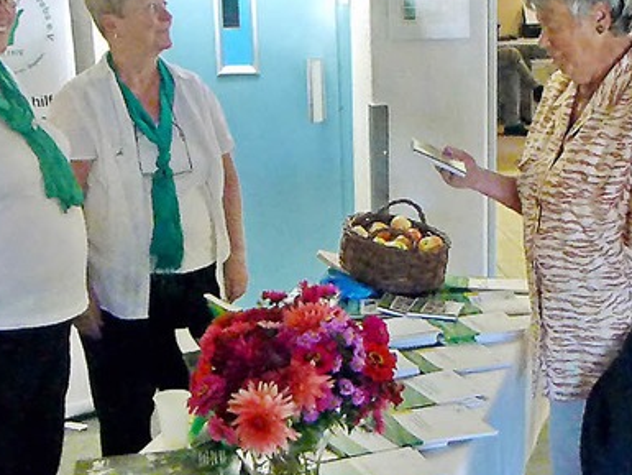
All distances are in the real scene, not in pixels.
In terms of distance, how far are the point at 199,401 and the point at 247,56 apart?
265cm

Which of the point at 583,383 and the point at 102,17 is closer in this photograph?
the point at 583,383

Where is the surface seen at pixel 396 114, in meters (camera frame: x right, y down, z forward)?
(0.26, -0.40, 3.27)

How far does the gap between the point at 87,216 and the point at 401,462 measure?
3.41 feet

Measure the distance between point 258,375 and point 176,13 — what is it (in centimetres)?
266

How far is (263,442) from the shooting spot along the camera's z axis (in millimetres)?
1236

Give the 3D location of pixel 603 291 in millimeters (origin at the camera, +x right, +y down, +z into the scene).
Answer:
(521, 98, 1816)

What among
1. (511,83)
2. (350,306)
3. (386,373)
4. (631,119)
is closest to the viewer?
(386,373)

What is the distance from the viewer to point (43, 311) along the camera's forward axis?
1.91 metres

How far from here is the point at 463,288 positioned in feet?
7.71

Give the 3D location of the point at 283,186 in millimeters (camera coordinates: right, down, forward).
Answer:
(-126, -195, 3904)

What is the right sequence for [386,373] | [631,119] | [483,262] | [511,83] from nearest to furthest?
[386,373] → [631,119] → [483,262] → [511,83]

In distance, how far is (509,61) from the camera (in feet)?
25.4

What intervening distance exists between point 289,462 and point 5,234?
0.78 meters

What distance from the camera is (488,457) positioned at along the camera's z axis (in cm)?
170

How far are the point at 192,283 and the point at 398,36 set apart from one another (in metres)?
1.27

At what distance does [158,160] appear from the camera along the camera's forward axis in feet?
7.33

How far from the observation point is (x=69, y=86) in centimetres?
222

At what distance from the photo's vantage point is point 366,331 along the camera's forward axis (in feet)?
4.54

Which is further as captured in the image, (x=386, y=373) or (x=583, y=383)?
(x=583, y=383)

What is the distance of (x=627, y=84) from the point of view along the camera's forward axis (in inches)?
69.4

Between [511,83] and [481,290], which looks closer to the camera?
[481,290]

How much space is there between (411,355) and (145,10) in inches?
36.8
